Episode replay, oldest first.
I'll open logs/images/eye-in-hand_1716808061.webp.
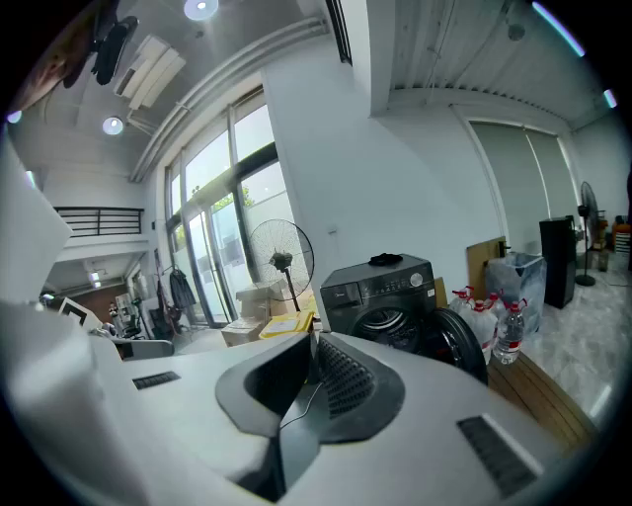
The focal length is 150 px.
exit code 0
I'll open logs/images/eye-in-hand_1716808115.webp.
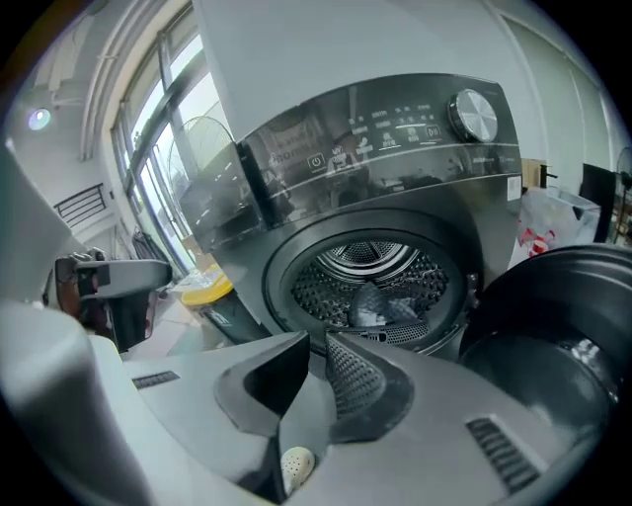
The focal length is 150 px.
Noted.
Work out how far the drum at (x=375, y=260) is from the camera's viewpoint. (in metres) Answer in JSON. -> {"estimate_m": 0.74}
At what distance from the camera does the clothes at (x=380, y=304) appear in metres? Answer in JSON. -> {"estimate_m": 0.53}
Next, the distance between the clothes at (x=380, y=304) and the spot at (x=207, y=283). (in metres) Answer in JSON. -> {"estimate_m": 0.74}
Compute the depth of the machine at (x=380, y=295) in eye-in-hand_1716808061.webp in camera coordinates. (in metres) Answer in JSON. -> {"estimate_m": 0.70}
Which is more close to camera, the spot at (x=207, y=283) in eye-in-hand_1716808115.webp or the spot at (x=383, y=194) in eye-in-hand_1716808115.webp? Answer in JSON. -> {"estimate": "spot at (x=383, y=194) in eye-in-hand_1716808115.webp"}
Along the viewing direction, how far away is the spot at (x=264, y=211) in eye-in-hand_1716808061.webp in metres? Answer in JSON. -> {"estimate_m": 2.08}
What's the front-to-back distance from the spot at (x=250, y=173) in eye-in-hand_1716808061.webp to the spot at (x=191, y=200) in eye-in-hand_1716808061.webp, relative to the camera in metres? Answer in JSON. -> {"estimate_m": 0.42}
